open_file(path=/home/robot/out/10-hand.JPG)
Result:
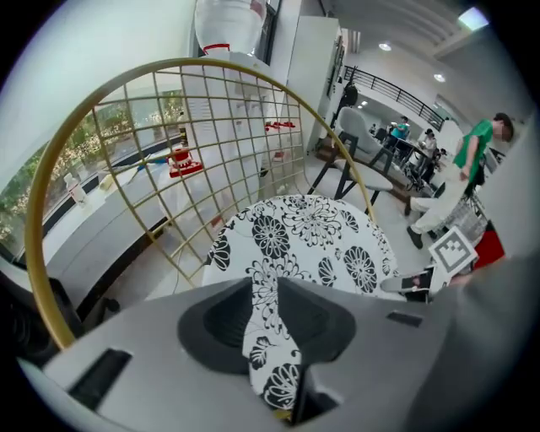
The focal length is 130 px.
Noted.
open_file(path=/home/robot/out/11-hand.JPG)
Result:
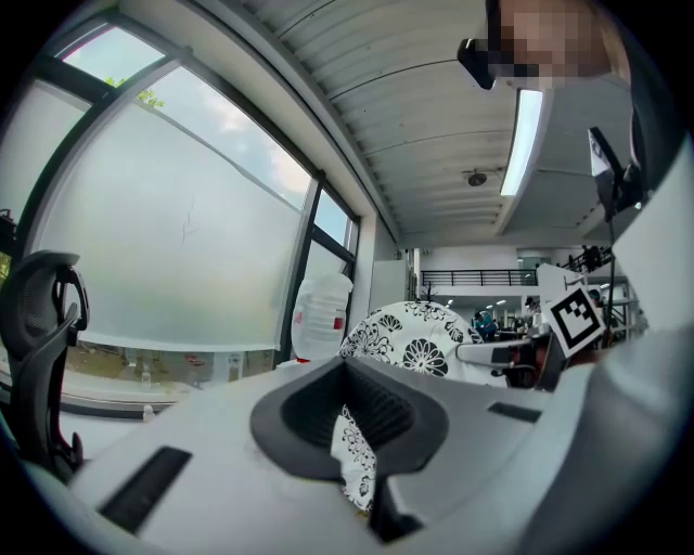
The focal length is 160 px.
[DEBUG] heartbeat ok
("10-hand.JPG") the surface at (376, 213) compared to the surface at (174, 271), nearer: surface at (174, 271)
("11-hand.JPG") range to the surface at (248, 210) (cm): 103
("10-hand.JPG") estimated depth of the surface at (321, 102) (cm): 104
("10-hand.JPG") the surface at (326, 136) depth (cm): 224
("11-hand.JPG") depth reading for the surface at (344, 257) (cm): 197
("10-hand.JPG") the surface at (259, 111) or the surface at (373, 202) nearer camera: surface at (259, 111)
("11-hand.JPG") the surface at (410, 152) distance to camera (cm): 148
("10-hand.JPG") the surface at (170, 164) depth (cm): 36
